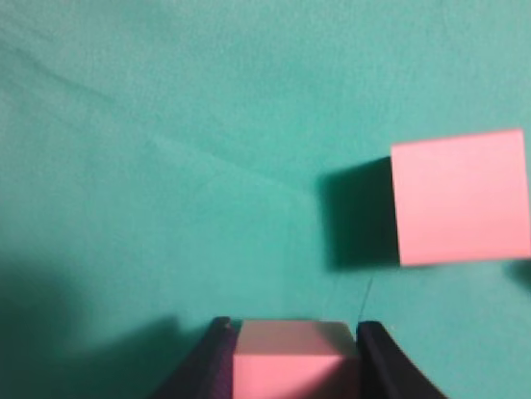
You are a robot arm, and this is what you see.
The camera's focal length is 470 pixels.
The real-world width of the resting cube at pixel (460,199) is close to 3 centimetres.
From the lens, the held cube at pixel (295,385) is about 11 centimetres away.
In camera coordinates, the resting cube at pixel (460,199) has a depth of 11 centimetres.
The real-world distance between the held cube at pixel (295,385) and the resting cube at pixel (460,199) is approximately 6 centimetres.
